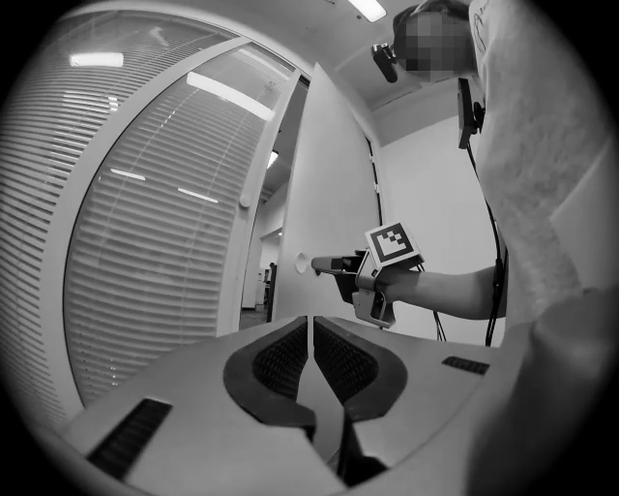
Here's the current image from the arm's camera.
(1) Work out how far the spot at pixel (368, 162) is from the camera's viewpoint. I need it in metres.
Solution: roughly 1.019 metres
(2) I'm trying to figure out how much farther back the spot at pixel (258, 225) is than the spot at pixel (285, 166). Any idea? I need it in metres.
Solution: roughly 0.871 metres
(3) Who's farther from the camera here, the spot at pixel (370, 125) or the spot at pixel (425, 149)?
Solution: the spot at pixel (370, 125)
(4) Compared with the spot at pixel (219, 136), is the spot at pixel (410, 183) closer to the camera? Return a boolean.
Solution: false
